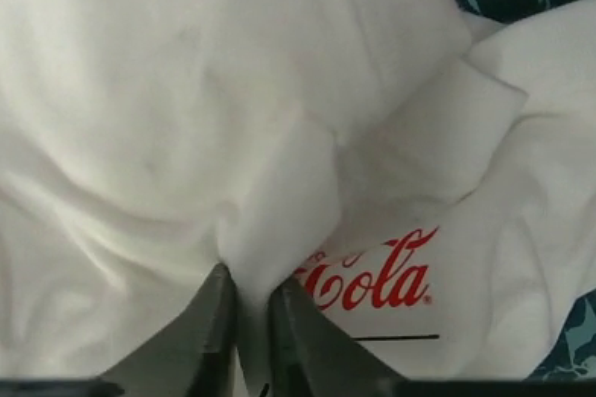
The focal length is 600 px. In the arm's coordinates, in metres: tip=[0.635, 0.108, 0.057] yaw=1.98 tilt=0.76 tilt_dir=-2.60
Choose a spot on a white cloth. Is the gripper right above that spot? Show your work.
White cloth: pixel (78, 69)
Where the gripper would land: (251, 278)
Error right in the picture ≈ -0.043 m
Error up in the picture ≈ 0.052 m
Picture right, in the arm's axes = (cos(yaw), sin(yaw)) = (cos(1.98), sin(1.98)) = (-0.398, 0.917)
Picture up, in the arm's axes = (-sin(yaw), cos(yaw)) = (-0.917, -0.398)
Move = error right × picture right + error up × picture up = -0.043 × (-0.398, 0.917) + 0.052 × (-0.917, -0.398) = (-0.031, -0.060) m
New position = tip + move = (0.635, 0.108) + (-0.031, -0.060) = (0.604, 0.048) m
Distance to move = √((-0.031)² + (-0.060)²) = 0.068 m
Lined up (within 0.02 m)? 0.068 ≥ 0.02, so no
